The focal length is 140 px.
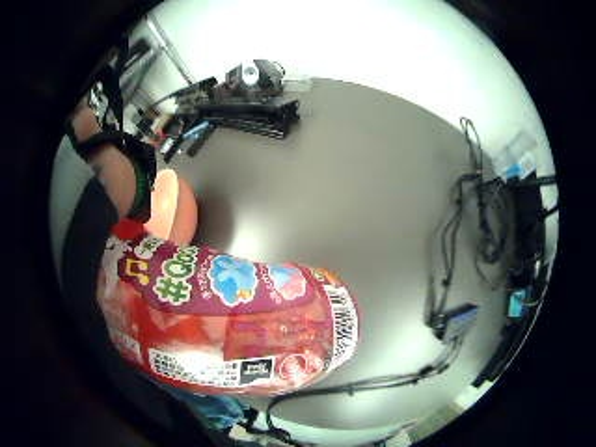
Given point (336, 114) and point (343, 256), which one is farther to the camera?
point (336, 114)

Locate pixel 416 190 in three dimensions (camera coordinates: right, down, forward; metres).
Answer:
(0.167, -0.036, 0.168)

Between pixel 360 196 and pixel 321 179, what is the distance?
0.057 metres

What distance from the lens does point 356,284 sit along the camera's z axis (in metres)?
0.147

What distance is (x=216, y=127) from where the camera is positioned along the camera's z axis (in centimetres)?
22.6

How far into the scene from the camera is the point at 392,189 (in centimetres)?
17.3

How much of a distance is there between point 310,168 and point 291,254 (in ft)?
0.387

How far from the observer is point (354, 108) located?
0.728ft

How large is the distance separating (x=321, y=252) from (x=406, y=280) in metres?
0.117

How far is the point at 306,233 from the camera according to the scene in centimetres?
16.8

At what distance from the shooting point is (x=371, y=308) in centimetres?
13.6

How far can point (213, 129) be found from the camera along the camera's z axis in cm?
22.5

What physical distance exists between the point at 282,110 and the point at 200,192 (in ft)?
0.586

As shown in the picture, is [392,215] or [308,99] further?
[308,99]

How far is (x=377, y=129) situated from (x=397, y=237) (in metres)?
0.185

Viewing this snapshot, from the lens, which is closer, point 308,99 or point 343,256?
point 343,256

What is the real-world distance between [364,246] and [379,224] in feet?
0.115

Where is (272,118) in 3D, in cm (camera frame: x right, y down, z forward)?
(-4.7, -15.6, 19.4)

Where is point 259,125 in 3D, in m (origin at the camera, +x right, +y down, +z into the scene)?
(-0.069, -0.146, 0.199)

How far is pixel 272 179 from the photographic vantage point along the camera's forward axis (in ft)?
0.624

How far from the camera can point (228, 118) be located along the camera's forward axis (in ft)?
0.677
